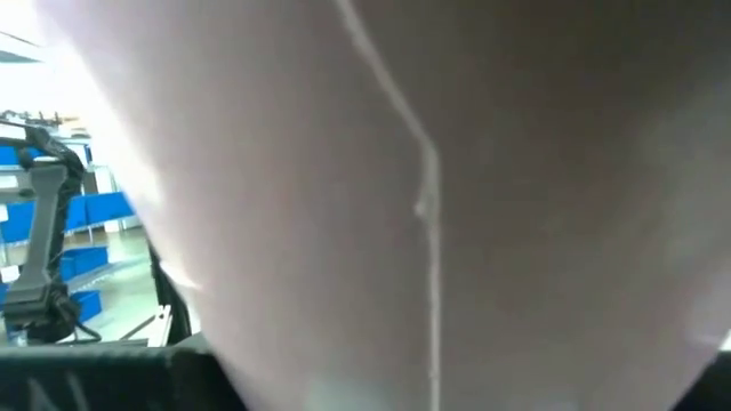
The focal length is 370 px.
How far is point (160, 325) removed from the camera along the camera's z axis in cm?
61.2

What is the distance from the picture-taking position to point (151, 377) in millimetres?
35

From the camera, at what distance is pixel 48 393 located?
0.118ft

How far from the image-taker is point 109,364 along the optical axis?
3.5 centimetres

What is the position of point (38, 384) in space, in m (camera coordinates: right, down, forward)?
(-0.032, 0.017, 0.035)

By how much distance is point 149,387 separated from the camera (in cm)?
3.5

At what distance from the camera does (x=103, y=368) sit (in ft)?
0.12

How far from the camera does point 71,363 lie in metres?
0.04

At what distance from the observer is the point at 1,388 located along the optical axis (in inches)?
1.43

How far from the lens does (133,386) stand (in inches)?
1.40

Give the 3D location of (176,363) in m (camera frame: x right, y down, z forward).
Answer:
(-0.019, 0.015, 0.036)

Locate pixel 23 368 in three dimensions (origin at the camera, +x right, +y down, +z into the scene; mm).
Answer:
(-33, 15, 35)
